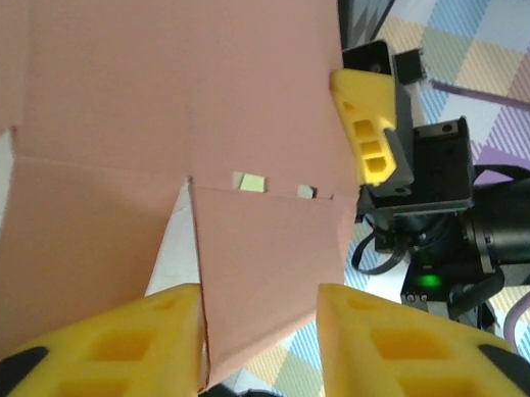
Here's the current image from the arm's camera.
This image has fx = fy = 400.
(1) Say the move that gets the fingers lined up with the paper box located at <171, 60>.
1) left by 2.2 centimeters, down by 4.9 centimeters
2) left by 2.2 centimeters, up by 4.9 centimeters
3) right by 2.2 centimeters, up by 4.9 centimeters
4) right by 2.2 centimeters, down by 4.9 centimeters
Solution: 2
(2) Tell me the along-axis distance from the gripper's tips to the paper box located at <171, 60>.
1) 3.3 centimeters
2) 6.4 centimeters
Solution: 1
